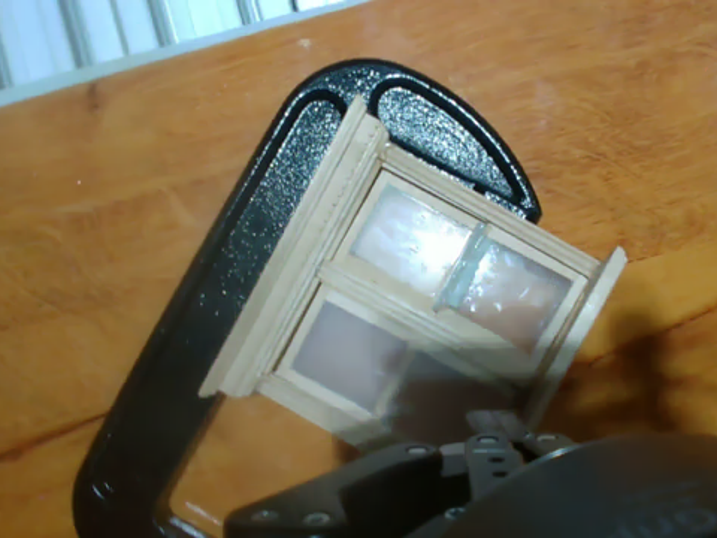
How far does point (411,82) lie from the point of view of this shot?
Roughly 332 mm
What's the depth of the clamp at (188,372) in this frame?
Roughly 341 mm
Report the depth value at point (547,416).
Roughly 350 mm
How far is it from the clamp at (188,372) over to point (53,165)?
Roughly 129 mm
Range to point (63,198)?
Roughly 356 mm
